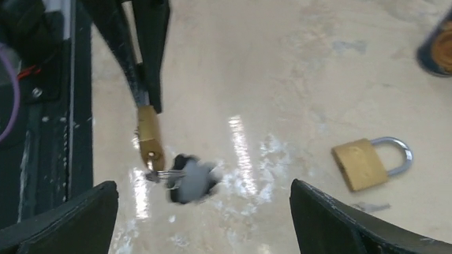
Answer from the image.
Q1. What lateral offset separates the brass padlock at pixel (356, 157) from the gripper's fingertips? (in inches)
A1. right by 8.1 inches

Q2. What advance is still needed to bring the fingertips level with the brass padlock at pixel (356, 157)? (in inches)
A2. about 7.1 inches

